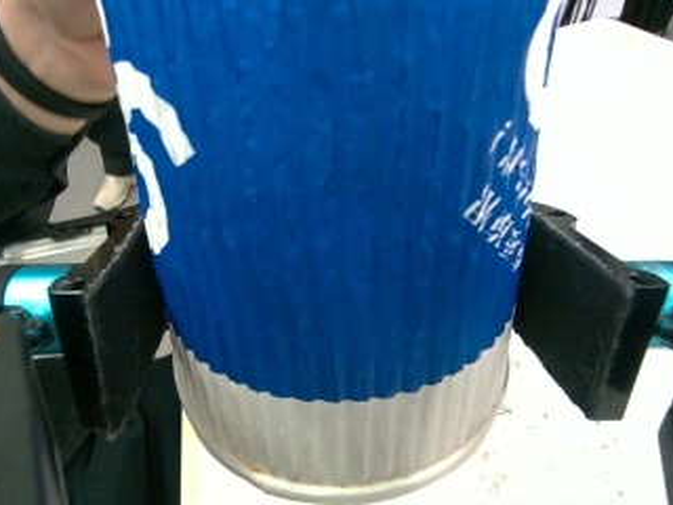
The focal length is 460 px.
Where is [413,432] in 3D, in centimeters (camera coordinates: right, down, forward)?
(1.3, 3.1, 8.0)

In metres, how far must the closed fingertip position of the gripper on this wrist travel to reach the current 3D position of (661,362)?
0.236

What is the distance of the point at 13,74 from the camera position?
0.646ft

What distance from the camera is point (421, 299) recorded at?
68 mm

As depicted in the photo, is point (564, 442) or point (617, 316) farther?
point (564, 442)

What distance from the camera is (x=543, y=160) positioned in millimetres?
413

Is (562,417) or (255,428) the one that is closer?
(255,428)

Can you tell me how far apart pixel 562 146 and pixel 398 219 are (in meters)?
0.423

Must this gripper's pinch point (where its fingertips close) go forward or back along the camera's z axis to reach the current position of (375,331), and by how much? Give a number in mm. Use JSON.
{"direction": "back", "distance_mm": 44}

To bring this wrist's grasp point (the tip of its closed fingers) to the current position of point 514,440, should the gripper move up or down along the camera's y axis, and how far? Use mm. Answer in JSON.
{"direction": "down", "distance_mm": 89}

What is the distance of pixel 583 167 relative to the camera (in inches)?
15.73

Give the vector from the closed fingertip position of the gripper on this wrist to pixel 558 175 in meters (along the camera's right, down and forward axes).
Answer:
(0.184, -0.070, 0.282)

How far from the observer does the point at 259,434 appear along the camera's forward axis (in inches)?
3.15

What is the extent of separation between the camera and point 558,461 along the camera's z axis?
0.749 feet

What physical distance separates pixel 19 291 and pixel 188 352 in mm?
33

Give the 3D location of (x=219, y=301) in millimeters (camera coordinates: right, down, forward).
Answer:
(-18, 8, 69)

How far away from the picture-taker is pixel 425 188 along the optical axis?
60 millimetres

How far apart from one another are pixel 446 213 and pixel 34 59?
0.687 ft

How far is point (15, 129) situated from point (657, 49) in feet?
2.127

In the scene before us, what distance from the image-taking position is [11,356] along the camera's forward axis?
5.9 centimetres

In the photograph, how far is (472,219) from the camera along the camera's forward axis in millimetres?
65

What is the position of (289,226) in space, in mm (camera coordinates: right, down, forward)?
(-6, -3, 60)

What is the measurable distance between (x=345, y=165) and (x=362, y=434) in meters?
0.047

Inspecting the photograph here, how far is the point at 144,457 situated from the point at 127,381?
34.9 centimetres

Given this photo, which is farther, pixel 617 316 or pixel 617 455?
pixel 617 455
